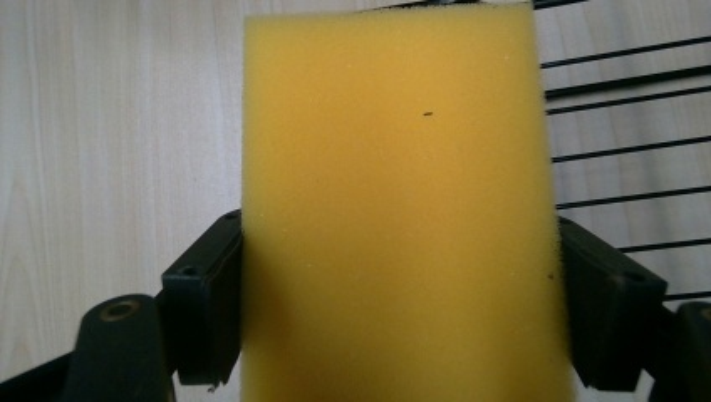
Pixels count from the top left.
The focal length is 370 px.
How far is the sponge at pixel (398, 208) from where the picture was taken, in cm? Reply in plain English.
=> The sponge at pixel (398, 208) appears at a camera distance of 7.7cm.
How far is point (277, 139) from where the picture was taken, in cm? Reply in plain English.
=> Point (277, 139) appears at a camera distance of 7.9cm.
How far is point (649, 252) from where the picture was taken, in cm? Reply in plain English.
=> Point (649, 252) appears at a camera distance of 15.5cm.
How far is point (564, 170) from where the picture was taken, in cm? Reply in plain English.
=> Point (564, 170) appears at a camera distance of 16.3cm.
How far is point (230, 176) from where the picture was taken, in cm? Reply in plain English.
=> Point (230, 176) appears at a camera distance of 18.3cm.
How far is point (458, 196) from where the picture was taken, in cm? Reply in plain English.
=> Point (458, 196) appears at a camera distance of 7.7cm.
